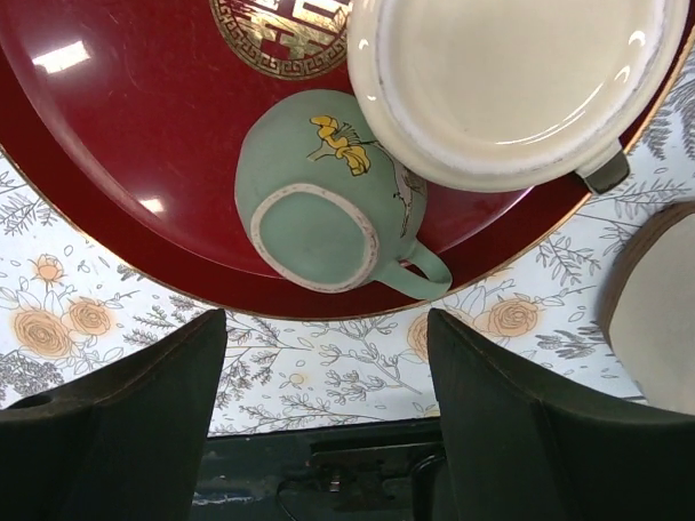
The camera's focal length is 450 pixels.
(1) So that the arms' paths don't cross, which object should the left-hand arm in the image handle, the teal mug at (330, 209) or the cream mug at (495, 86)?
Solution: the teal mug
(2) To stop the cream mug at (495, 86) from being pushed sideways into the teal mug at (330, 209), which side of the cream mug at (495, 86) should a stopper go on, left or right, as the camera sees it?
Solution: left
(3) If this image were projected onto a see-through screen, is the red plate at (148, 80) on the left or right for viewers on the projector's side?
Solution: left
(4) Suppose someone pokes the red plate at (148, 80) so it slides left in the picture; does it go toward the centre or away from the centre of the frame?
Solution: away from the centre
